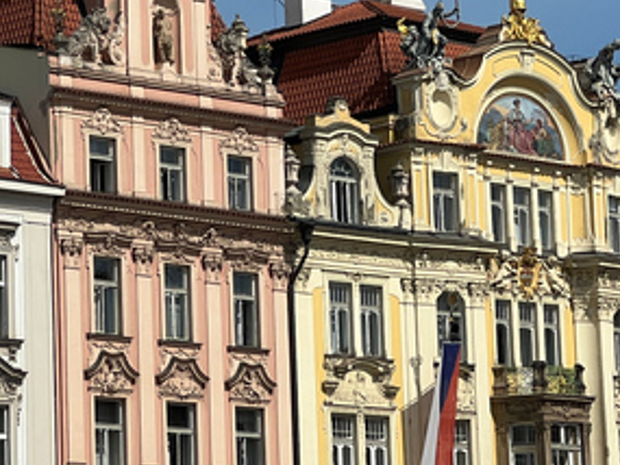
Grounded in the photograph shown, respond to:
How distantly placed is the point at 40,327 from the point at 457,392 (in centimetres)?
1315

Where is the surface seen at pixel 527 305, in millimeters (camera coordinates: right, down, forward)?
(5671, 1901, 77087)

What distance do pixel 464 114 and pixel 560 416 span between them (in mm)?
8128

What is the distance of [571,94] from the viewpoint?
7926cm

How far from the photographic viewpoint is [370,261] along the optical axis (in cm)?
7341

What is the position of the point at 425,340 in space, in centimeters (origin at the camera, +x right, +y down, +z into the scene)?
(289, 270, 7418)

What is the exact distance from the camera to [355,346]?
72.8 meters

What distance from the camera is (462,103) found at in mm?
76043

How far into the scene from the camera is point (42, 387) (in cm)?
6519

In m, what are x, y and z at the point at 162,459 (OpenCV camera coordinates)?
(-3.35, 5.15, 67.30)

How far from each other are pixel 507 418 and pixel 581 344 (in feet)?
12.9

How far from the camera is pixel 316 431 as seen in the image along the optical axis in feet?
233

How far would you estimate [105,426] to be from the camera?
219 ft

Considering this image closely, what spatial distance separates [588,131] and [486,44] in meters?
3.97

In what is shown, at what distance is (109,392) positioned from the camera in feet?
218

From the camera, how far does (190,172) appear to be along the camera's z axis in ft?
228

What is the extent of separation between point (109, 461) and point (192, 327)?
3.98 meters

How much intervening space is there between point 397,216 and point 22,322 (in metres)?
12.6
